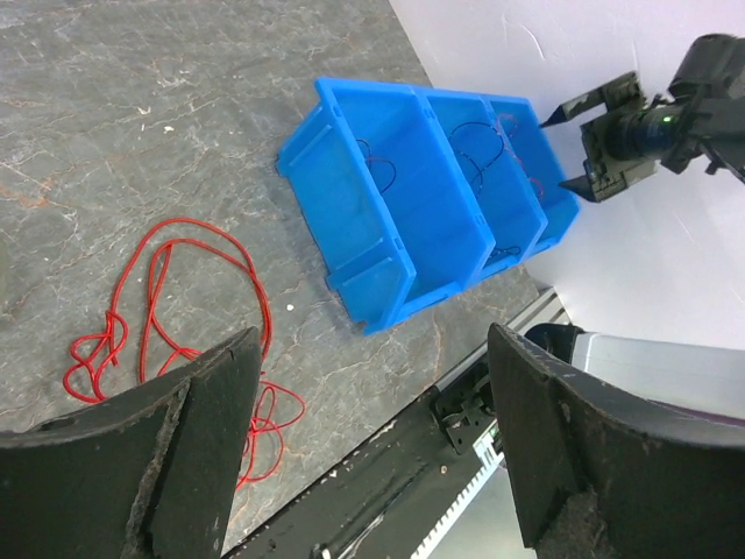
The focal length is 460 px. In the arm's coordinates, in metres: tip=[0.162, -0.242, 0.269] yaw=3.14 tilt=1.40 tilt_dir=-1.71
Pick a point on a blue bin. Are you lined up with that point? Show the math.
Blue bin: pixel (391, 227)
Going straight down, the gripper lands at: (151, 438)
Error right in the image ≈ 0.137 m
Error up in the image ≈ 0.179 m
Image right, in the arm's axes = (cos(yaw), sin(yaw)) = (cos(3.14), sin(3.14)) = (-1.000, 0.002)
Image up, in the arm's axes = (-sin(yaw), cos(yaw)) = (-0.002, -1.000)
Move = error right × image right + error up × image up = 0.137 × (-1.000, 0.002) + 0.179 × (-0.002, -1.000) = (-0.137, -0.179) m
Goal = tip + move = (0.162, -0.242) + (-0.137, -0.179) = (0.025, -0.421) m
Distance to move = √((-0.137)² + (-0.179)²) = 0.225 m
Lined up (within 0.02 m)? 0.225 ≥ 0.02, so no
